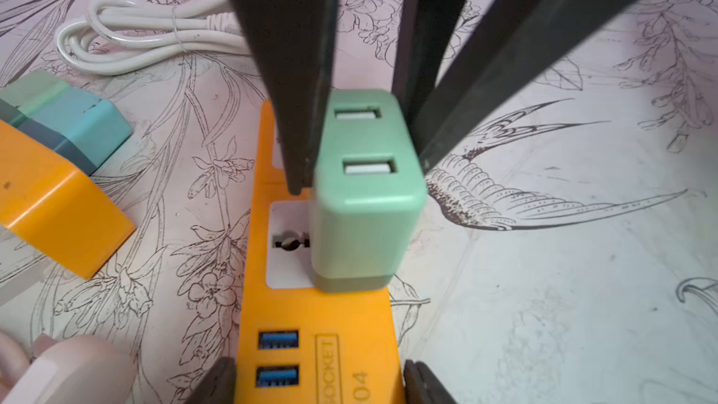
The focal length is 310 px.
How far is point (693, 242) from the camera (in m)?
0.14
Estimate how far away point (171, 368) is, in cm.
12.4
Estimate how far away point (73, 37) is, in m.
0.25
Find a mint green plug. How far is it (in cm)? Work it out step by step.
Location: (370, 190)
Endpoints: (313, 191), (425, 190)
Apparent size = sqrt((425 - 313)^2 + (191 - 190)^2) = 112 px
Physical size ≈ 2.6 cm
Distance from the camera = focal length * physical size / apparent size = 310 * 2.6 / 112 = 7.2 cm
